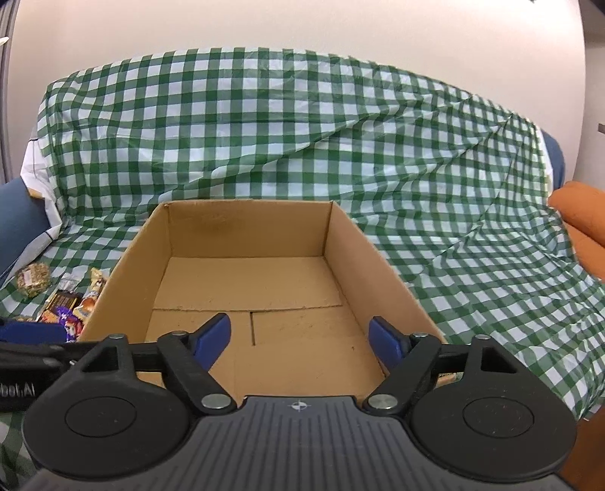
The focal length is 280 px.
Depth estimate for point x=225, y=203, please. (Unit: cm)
42.5 centimetres
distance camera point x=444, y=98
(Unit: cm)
68.0 centimetres
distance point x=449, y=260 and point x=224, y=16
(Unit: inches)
33.8 inches
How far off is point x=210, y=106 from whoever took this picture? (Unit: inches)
22.9 inches
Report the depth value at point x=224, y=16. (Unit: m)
0.549 metres
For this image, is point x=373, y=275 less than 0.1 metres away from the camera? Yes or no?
no
